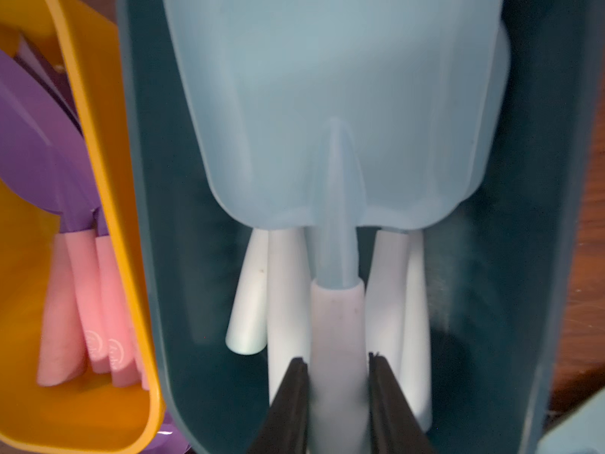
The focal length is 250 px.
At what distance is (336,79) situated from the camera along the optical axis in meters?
0.083

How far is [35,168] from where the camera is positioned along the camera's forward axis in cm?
18.0

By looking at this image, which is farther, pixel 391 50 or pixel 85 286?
pixel 85 286

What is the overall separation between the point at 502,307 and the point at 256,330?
0.122 m

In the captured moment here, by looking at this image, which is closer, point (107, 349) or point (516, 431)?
point (516, 431)

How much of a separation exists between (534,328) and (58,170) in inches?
10.55

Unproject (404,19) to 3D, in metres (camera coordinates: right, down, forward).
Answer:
(0.032, -0.061, 0.078)

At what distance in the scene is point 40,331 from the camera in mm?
222

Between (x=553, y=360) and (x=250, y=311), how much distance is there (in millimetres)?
133

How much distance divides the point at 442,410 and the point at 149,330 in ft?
0.539

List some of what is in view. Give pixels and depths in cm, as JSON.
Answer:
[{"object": "light blue flat-bladed shovel", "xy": [339, 97], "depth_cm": 8.3}]

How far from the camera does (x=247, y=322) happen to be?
0.478 feet

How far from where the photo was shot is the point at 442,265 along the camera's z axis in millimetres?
148

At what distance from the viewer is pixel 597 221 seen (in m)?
0.126

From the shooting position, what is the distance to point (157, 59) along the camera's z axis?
0.117 metres

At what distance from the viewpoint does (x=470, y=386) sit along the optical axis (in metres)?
0.129

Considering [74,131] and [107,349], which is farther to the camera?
[107,349]

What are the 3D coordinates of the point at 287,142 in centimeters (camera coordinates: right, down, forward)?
(-0.5, -2.8, 9.1)
